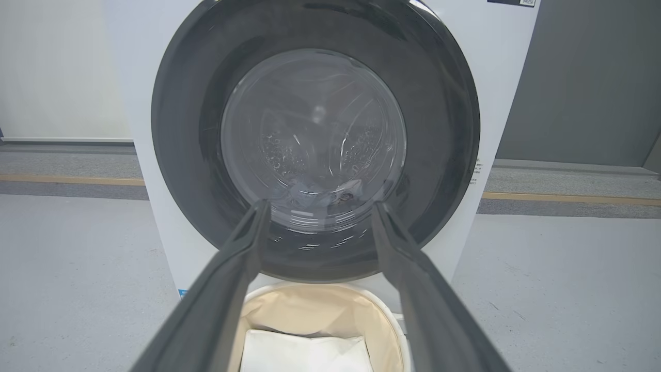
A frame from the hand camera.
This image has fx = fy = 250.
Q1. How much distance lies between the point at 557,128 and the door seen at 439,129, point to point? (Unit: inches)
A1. 65.0in.

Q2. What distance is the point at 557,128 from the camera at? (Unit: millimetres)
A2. 1459mm.

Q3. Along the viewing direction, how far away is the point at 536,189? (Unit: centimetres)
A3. 129.0cm.

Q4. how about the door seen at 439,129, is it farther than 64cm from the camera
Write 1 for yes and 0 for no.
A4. 0

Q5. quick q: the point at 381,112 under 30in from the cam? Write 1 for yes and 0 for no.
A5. 1

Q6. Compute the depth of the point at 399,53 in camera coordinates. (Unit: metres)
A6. 0.331m.

